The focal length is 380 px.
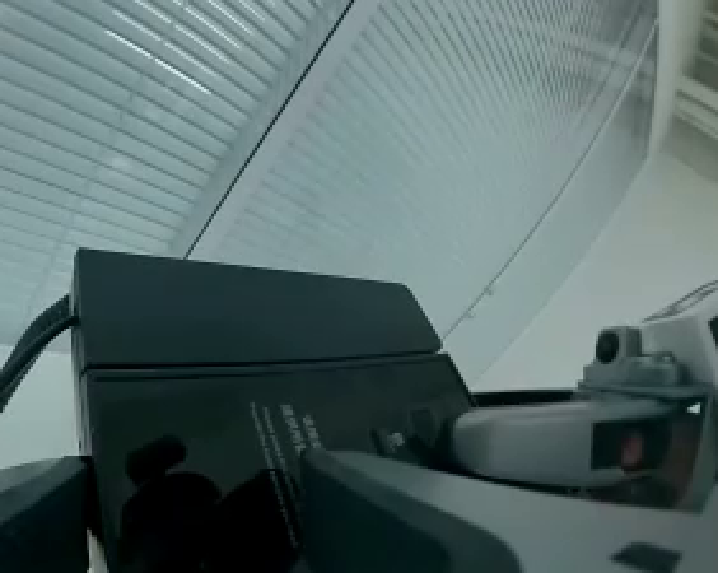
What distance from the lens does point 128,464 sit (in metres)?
0.07

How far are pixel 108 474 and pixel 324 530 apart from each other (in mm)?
52

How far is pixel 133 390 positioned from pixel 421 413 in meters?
0.10

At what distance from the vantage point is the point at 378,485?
72 millimetres

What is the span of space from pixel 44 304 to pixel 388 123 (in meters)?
0.59

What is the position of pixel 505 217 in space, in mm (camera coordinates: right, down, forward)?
(418, -187, 1150)

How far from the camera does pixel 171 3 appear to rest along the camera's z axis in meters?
0.30

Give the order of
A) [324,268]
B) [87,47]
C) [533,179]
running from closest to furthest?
[87,47]
[324,268]
[533,179]

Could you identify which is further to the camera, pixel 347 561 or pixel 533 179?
pixel 533 179

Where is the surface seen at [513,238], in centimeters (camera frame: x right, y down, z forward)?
(48.6, -14.5, 128.0)

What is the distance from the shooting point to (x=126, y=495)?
0.07m

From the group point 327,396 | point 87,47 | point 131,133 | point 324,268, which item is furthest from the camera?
point 324,268

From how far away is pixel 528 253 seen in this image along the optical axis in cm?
145.0

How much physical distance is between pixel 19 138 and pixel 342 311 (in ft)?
1.25

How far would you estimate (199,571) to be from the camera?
0.07 m

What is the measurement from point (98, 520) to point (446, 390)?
132 millimetres

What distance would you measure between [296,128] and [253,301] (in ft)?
1.32

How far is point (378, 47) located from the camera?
52.0 centimetres

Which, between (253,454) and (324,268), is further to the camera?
(324,268)

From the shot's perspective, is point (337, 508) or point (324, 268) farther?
point (324, 268)

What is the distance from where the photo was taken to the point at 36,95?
256 millimetres

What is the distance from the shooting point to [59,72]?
10.30 inches

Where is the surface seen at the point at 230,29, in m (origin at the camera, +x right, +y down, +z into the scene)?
(-0.119, -0.289, 0.364)
